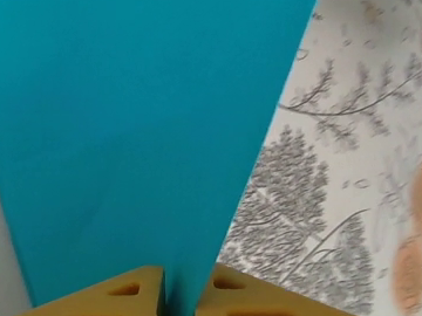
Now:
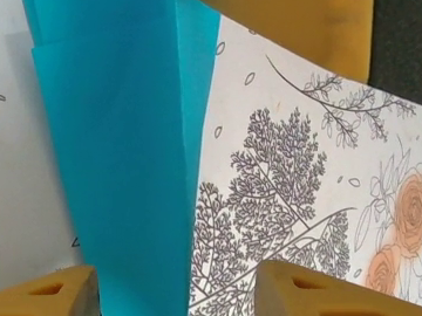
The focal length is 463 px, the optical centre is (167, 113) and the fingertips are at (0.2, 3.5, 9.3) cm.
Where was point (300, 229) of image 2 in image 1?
[313, 244]
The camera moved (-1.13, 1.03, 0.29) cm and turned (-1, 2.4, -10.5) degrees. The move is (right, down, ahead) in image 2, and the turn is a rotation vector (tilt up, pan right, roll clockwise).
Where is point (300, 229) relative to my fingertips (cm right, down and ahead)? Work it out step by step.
Match in image 1: (313, 244)
Lens distortion: small
Corrected for the turn = (313, 244) rotated by (1, -2.4, 10.5) degrees = (266, 256)
Shift in x = 266 - 300 = -34 px
Pixels from centre = 266 - 167 = 99 px
Depth = (focal length * move right - pixels from centre * move ahead) / shift = (463 * (-1.13) - 99 * 0.29) / (-34) = (-523.19 - 28.71) / (-34) = -551.9 / (-34) = 16.2 cm
Right of the camera = (x - centre x) * depth / focal length = (300 - 167) * 16.2 / 463 = 4.7 cm
Down from the camera = (y - centre y) * depth / focal length = (229 - 113) * 16.2 / 463 = 4.1 cm
From the fingertips = (right, down, depth) - fingertips = (4.7, 4.1, 16.2) - (0.2, 3.5, 9.3) = (4.5, 0.6, 6.9) cm
Between the fingers? no
